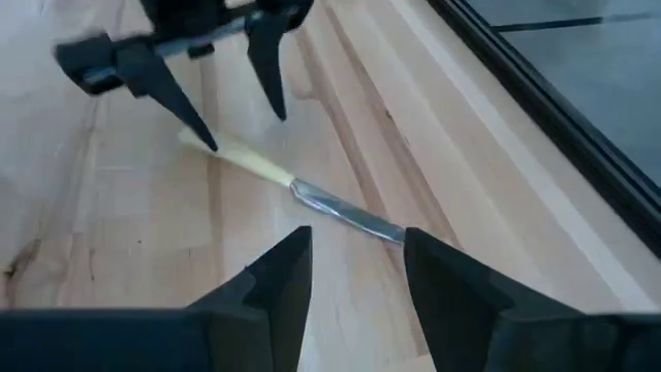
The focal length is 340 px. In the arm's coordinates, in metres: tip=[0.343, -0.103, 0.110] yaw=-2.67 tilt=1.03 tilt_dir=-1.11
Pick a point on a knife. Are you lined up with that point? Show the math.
Knife: at (294, 186)
Spot straight below the gripper: (341, 335)
Gap right in the image ~ -0.035 m
Gap up in the image ~ 0.110 m
Image right, in the arm's axes = (cos(yaw), sin(yaw)) = (cos(-2.67), sin(-2.67)) = (-0.891, -0.454)
Image up, in the arm's axes = (-sin(yaw), cos(yaw)) = (0.454, -0.891)
Move = gap right * image right + gap up * image up = -0.035 * (-0.891, -0.454) + 0.110 * (0.454, -0.891) = (0.081, -0.082) m
Goal = tip + move = (0.343, -0.103) + (0.081, -0.082) = (0.424, -0.185) m
Distance to move = sqrt(0.081**2 + (-0.082)**2) = 0.115 m
Lined up (within 0.02 m)? 0.115 >= 0.02, so no
